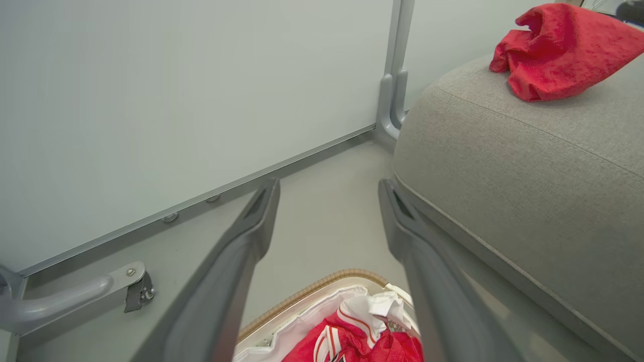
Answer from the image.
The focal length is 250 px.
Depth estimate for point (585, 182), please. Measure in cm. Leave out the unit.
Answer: 29.6
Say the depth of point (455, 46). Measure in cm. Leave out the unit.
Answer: 83.2
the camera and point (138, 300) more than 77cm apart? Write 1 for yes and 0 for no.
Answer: 0
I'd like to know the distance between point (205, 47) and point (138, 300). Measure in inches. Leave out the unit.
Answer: 19.1
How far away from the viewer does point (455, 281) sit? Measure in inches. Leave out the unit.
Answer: 2.5
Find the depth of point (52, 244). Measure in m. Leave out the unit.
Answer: 0.455
